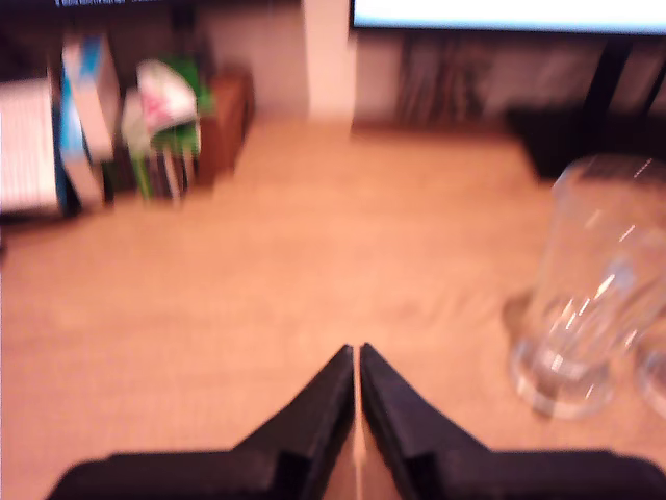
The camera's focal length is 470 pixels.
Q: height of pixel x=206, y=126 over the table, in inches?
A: 1.7 inches
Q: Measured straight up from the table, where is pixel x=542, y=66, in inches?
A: 1.9 inches
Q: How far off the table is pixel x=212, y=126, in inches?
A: 1.7 inches
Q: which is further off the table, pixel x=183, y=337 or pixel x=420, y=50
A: pixel x=420, y=50
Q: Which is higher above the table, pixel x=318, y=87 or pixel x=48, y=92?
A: pixel x=48, y=92
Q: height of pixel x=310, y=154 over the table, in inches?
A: 0.0 inches
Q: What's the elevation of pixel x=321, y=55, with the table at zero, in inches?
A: 2.3 inches
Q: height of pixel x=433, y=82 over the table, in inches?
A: 1.3 inches
